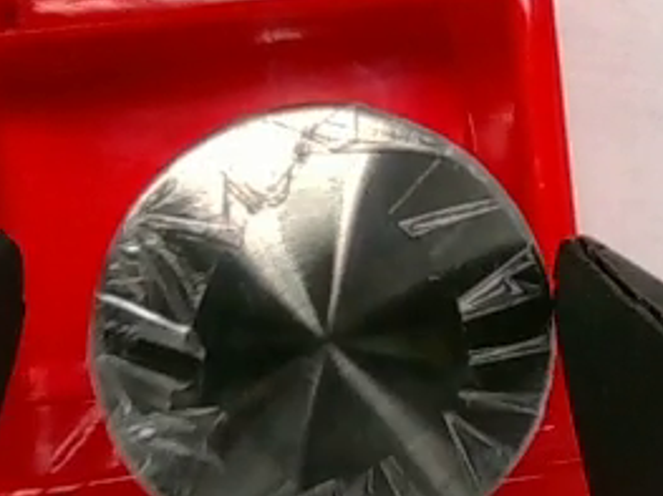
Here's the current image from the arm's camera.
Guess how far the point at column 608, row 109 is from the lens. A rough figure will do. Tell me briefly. About 30cm from the camera.
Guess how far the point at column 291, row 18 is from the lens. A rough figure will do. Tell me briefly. About 23cm from the camera.
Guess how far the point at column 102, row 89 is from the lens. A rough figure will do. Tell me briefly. About 29cm from the camera.
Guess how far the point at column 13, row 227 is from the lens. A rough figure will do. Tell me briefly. About 29cm from the camera.
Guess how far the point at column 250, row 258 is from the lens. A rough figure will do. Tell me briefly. About 14cm from the camera.
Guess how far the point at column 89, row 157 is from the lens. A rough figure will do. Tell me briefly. About 29cm from the camera.
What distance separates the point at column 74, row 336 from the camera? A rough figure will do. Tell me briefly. Approximately 30cm.
